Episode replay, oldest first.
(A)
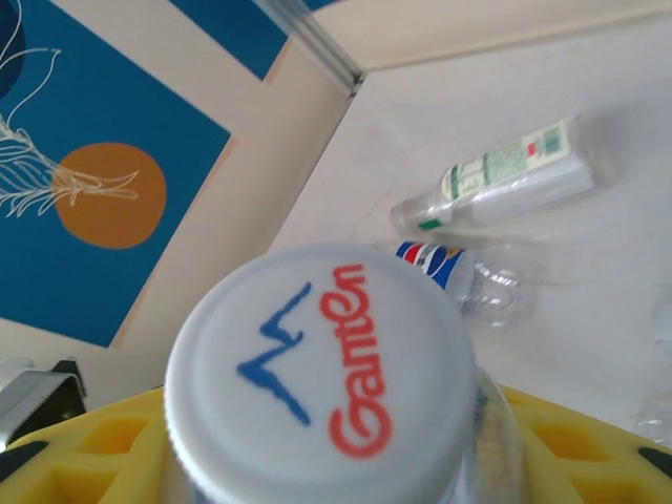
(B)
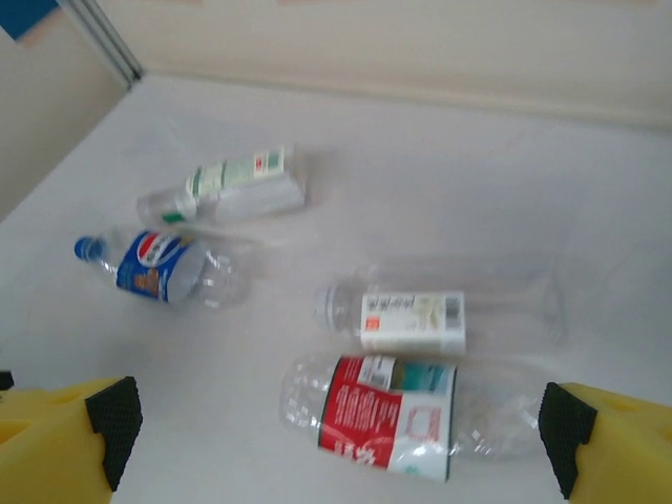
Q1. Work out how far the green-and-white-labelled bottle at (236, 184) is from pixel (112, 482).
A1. 14.6 in

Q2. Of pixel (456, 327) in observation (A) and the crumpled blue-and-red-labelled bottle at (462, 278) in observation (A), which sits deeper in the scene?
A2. The crumpled blue-and-red-labelled bottle at (462, 278) in observation (A)

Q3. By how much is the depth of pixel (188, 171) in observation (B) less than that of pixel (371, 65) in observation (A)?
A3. 7.7 in

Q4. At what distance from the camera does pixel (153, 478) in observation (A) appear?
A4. 2.4 in

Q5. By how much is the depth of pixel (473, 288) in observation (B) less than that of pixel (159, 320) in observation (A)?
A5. 12.9 in

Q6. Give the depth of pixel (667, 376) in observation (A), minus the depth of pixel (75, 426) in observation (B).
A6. 8.1 in

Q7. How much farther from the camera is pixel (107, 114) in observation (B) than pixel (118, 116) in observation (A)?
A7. 3.9 in

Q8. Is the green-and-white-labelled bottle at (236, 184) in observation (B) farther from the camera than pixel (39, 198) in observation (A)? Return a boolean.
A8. False

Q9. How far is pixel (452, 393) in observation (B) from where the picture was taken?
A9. 11.3 in

